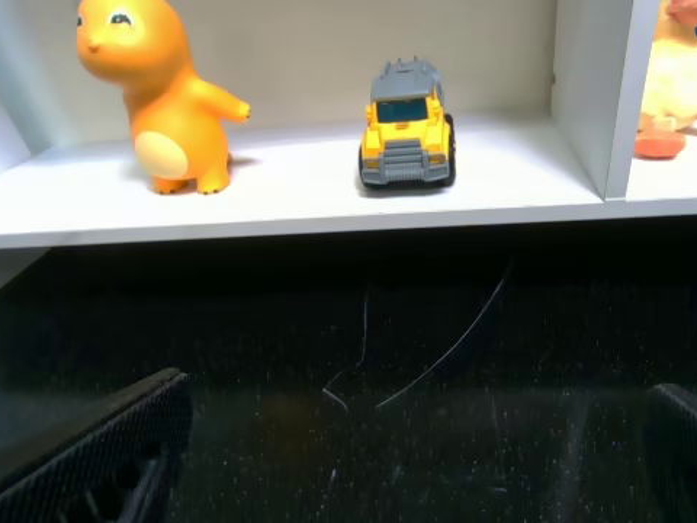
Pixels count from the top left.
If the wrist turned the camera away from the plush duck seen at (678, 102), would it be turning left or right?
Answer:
left
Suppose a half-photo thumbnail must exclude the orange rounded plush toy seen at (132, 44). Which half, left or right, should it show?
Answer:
right
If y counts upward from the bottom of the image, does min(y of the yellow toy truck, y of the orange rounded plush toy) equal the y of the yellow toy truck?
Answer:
yes
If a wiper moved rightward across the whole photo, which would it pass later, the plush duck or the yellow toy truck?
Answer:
the plush duck
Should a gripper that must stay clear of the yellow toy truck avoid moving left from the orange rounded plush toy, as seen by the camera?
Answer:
no
